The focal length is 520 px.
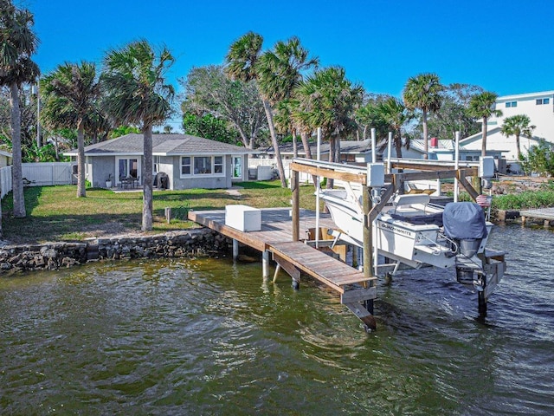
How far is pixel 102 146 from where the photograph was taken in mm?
30125

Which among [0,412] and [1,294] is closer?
[0,412]

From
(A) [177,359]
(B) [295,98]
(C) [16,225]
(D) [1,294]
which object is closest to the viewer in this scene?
(A) [177,359]

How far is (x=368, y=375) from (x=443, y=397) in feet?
4.11

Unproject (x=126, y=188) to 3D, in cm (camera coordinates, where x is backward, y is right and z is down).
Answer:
(-2847, -827, -107)

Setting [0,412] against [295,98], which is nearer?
[0,412]

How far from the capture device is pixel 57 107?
954 inches

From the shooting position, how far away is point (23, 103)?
147ft

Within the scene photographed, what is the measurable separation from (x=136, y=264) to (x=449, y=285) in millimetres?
9003

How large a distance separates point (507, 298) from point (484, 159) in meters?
3.79

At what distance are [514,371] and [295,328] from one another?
4155 millimetres

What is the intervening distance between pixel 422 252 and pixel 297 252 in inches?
121

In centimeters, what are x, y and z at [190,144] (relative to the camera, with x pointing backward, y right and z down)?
(-2909, -485, -358)

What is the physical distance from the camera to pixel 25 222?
709 inches

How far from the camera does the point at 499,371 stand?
8.78 m

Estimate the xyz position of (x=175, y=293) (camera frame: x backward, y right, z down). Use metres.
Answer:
(-12.93, -2.54, 2.13)

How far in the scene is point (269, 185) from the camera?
31875mm

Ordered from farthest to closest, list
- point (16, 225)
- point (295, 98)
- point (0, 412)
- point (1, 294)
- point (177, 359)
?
point (295, 98) > point (16, 225) > point (1, 294) > point (177, 359) > point (0, 412)

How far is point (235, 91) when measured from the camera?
5069 centimetres

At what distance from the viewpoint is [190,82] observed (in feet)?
175

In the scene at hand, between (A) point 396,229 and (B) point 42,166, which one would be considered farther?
(B) point 42,166

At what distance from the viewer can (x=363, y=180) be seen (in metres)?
9.69

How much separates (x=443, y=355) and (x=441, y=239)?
7.28ft
